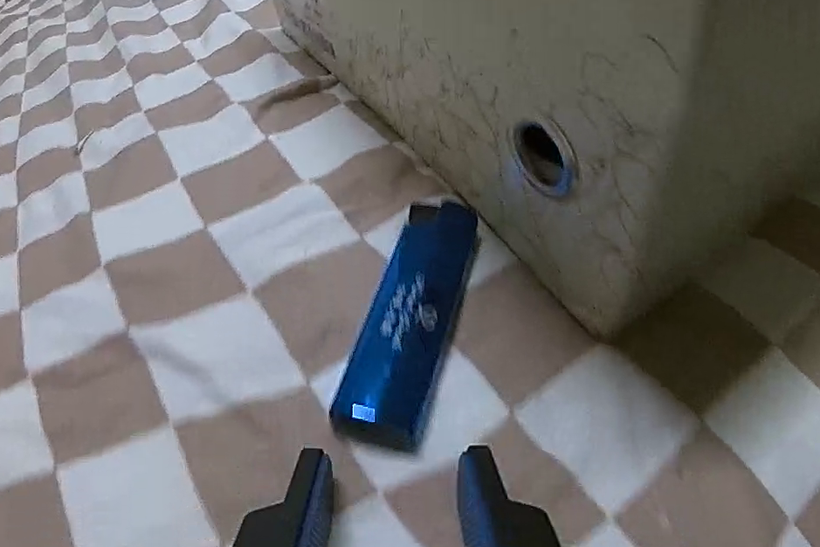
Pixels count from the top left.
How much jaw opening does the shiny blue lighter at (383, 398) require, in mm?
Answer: 22mm
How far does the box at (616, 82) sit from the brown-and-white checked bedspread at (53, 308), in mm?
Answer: 183mm
